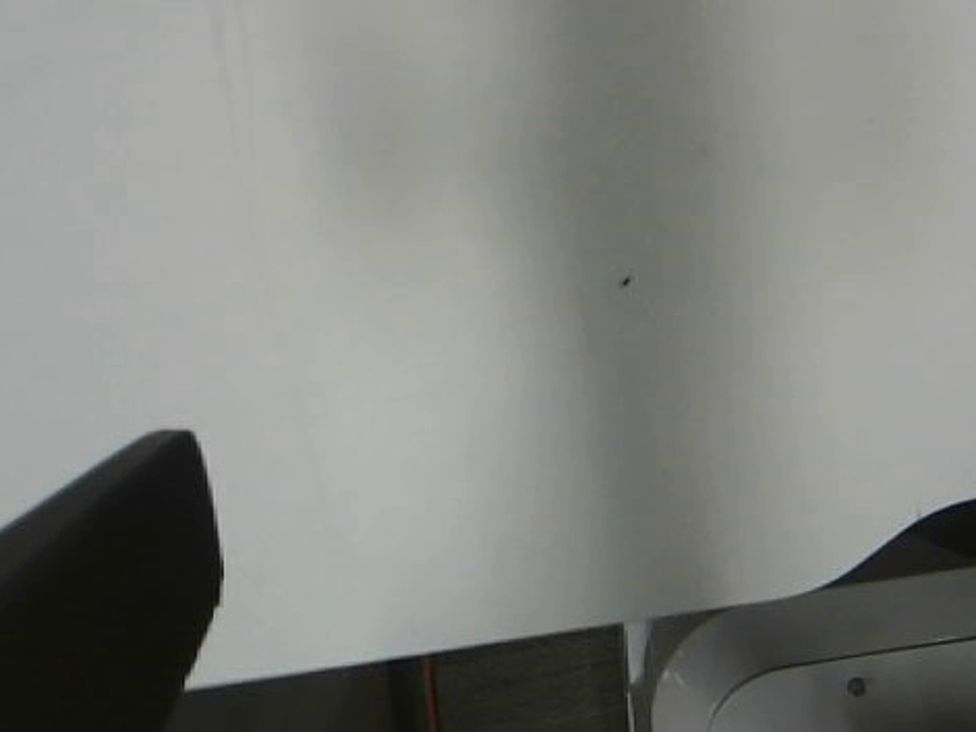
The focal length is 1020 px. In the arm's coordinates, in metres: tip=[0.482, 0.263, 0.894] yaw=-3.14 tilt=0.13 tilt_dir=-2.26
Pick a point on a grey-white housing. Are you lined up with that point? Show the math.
Grey-white housing: pixel (873, 687)
Spot straight below the gripper: (559, 190)
Offset right in the image: about 0.103 m
Offset up in the image: about -0.164 m
Image right, in the arm's axes = (cos(yaw), sin(yaw)) = (cos(-3.14), sin(-3.14)) = (-1.000, -0.002)
Image up, in the arm's axes = (-sin(yaw), cos(yaw)) = (0.002, -1.000)
Move = offset right * image right + offset up * image up = 0.103 * (-1.000, -0.002) + (-0.164) * (0.002, -1.000) = (-0.103, 0.164) m
Goal = tip + move = (0.482, 0.263) + (-0.103, 0.164) = (0.379, 0.427) m
Distance to move = sqrt((-0.103)^2 + 0.164^2) = 0.194 m
Lined up (within 0.02 m)? 0.194 >= 0.02, so no
